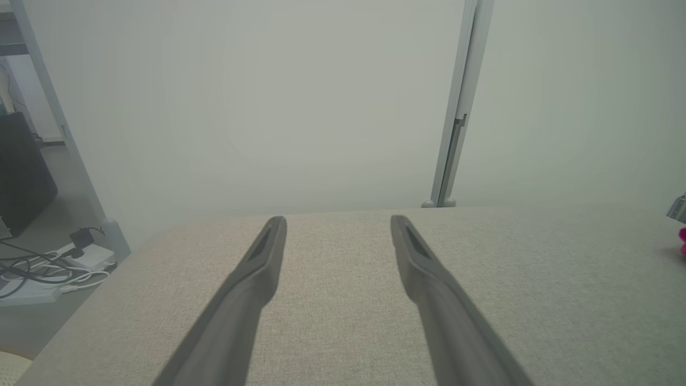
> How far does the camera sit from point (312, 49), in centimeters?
That's 63.7 centimeters.
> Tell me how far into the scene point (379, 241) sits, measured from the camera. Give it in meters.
0.420 meters from the camera.
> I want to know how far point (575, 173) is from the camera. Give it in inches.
About 34.2 inches from the camera.
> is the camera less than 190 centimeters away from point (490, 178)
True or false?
True
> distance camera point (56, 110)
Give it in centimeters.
Close to 61.1 centimeters.
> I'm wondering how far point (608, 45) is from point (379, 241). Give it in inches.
35.2 inches
